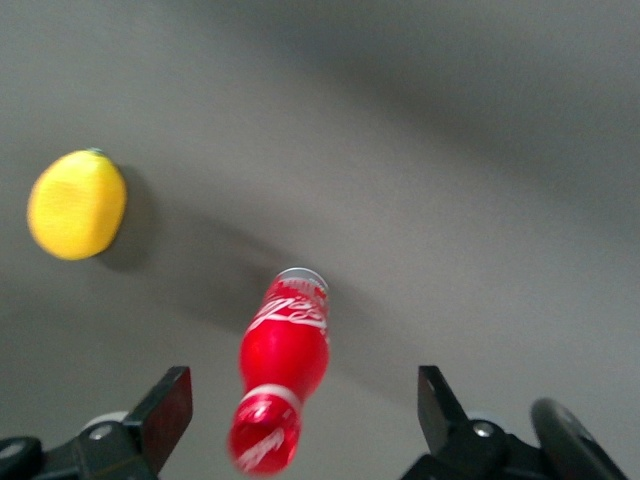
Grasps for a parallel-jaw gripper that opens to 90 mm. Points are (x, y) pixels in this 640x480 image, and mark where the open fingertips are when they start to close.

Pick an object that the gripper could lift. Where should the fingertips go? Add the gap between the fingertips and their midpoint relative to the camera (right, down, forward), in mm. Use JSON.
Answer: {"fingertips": [[81, 263], [86, 143]], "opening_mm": 89, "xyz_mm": [-178, -27, 284]}

